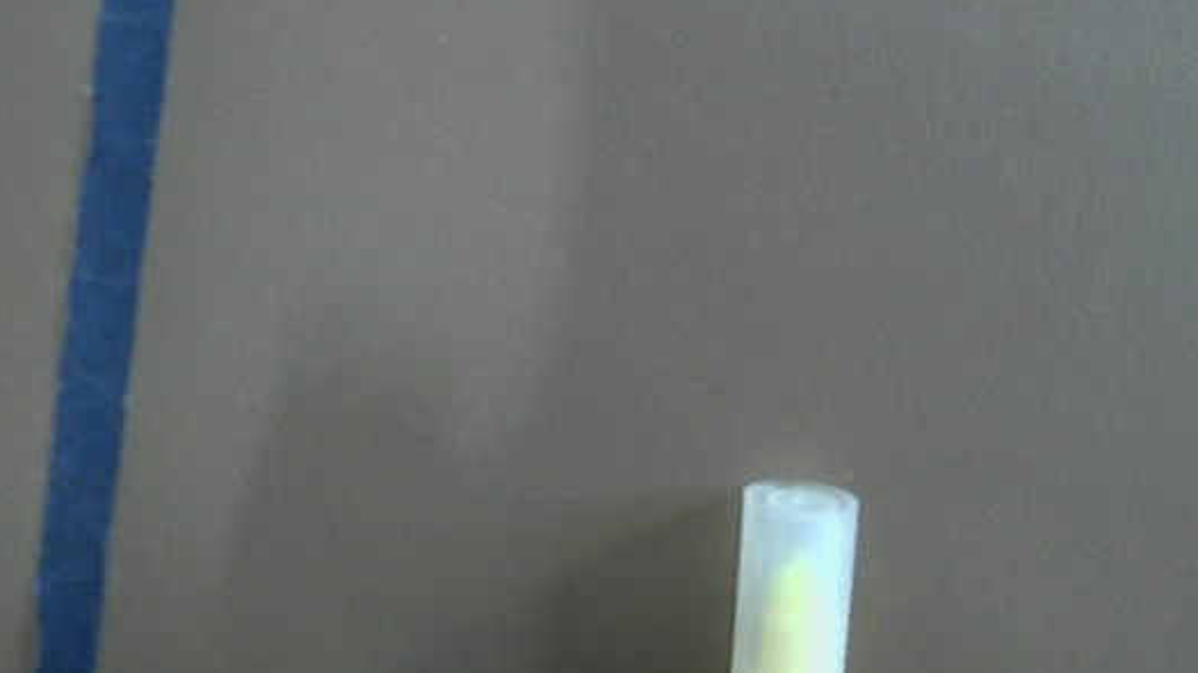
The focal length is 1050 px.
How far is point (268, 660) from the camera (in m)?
0.154
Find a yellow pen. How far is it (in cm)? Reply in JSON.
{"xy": [799, 525], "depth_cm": 14.3}
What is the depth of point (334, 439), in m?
0.151
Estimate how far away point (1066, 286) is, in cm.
15.0
